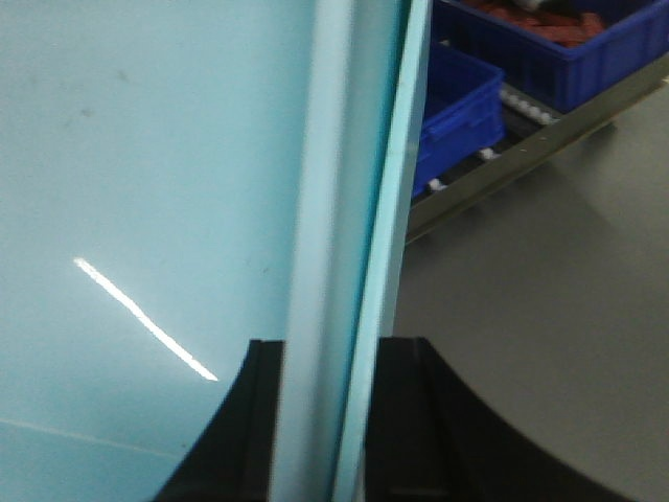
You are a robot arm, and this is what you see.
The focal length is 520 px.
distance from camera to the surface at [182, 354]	0.203 m
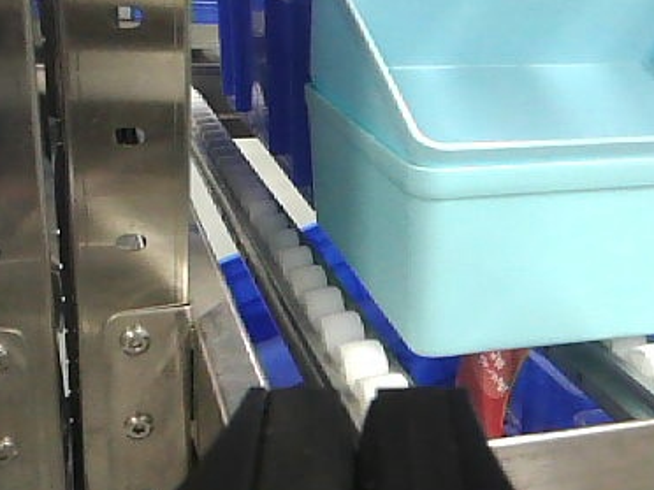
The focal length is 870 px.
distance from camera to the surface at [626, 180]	0.403 m
